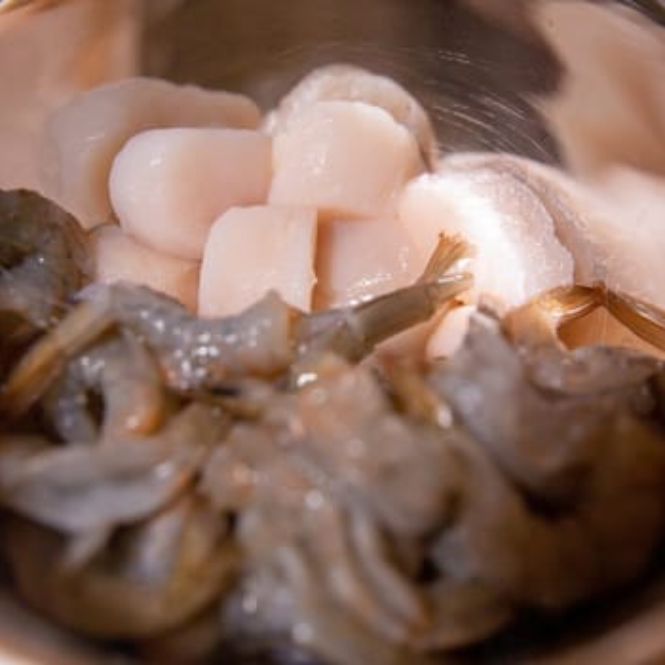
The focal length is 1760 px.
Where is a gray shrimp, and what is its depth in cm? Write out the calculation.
Pixel: (228, 339)
Edge pixels: (4, 380), (468, 285)
Apparent span = sqrt((468 - 4)^2 + (380 - 285)^2) = 474 px
Real span: about 8.3 cm
Distance from the camera = focal length * real span / apparent span = 1760 * 8.3 / 474 = 30.8 cm
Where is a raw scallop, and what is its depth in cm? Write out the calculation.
Pixel: (118, 124)
Edge pixels: (46, 173), (247, 97)
Apparent span = sqrt((247 - 46)^2 + (173 - 97)^2) = 215 px
Real span: about 4.6 cm
Distance from the camera = focal length * real span / apparent span = 1760 * 4.6 / 215 = 37.7 cm
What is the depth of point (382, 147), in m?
0.377
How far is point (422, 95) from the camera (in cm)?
40.4
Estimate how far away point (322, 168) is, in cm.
37.1
